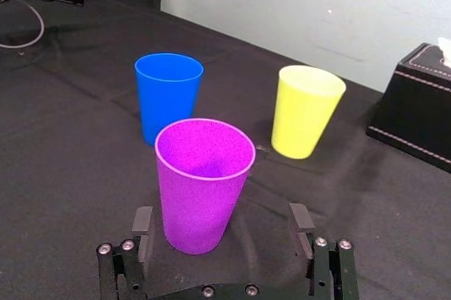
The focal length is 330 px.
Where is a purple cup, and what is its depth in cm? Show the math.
Pixel: (205, 155)
Edges: (167, 239), (217, 121)
Apparent size = sqrt((217 - 167)**2 + (239 - 121)**2) = 128 px
Real size ~ 9.1 cm
Depth = focal length * real size / apparent size = 330 * 9.1 / 128 = 23.5 cm
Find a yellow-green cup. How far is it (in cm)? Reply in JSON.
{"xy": [310, 92], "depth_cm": 29.5}
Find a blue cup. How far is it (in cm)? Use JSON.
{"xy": [167, 73], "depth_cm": 34.8}
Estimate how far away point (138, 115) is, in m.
0.380
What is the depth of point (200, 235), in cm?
21.9
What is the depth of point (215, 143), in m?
0.245
